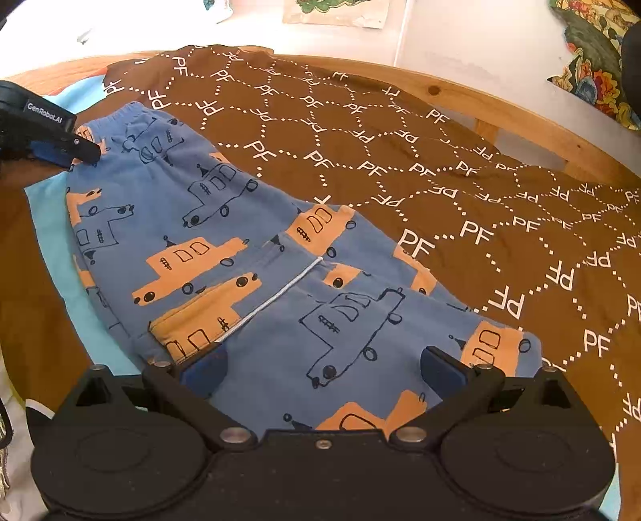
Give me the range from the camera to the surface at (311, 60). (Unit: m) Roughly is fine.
The camera is 0.50 m from the surface at (311, 60).
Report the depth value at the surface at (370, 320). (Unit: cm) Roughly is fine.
Somewhere near 18 cm.
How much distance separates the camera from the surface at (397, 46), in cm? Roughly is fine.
About 46 cm from the camera.
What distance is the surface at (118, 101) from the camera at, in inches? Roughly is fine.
Close to 10 in.
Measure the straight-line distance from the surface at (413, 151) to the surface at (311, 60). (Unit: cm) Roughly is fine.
About 33 cm, straight-line.
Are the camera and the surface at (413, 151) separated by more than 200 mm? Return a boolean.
true
